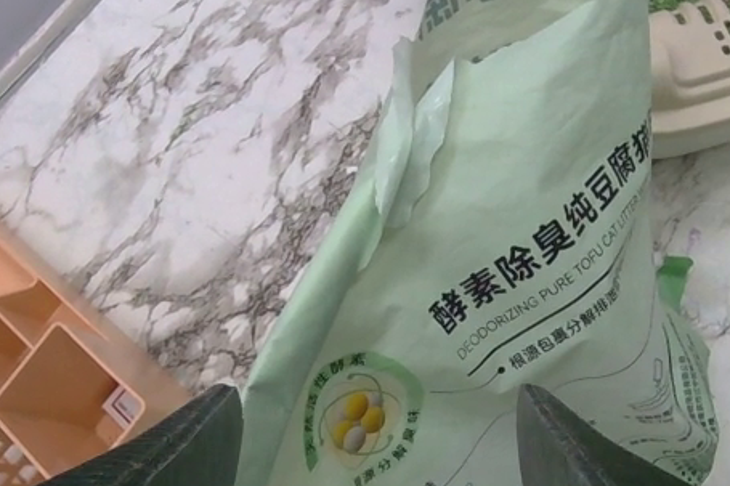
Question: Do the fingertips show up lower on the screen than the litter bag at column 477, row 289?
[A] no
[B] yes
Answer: B

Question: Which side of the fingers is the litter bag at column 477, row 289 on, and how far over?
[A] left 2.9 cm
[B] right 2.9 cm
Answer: B

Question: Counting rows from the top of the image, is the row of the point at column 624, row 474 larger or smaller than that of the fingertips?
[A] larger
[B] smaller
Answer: A

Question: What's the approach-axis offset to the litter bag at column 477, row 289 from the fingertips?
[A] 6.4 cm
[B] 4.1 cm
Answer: A

